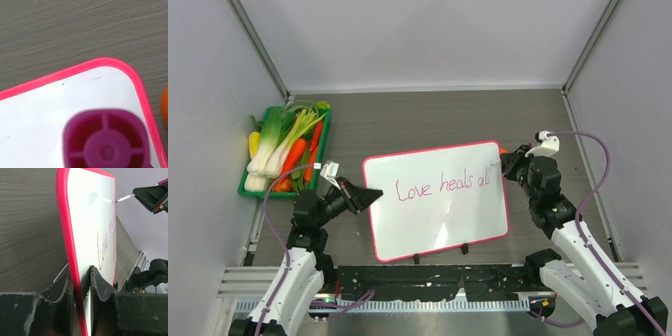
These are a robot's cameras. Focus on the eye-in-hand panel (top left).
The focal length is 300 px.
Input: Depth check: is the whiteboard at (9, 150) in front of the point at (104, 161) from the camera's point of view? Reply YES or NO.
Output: NO
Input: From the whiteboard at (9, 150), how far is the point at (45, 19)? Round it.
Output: 33 centimeters
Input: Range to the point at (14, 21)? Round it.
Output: 55 centimeters
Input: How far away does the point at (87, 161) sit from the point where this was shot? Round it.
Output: 6 centimeters
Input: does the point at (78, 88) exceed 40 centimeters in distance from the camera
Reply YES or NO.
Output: NO
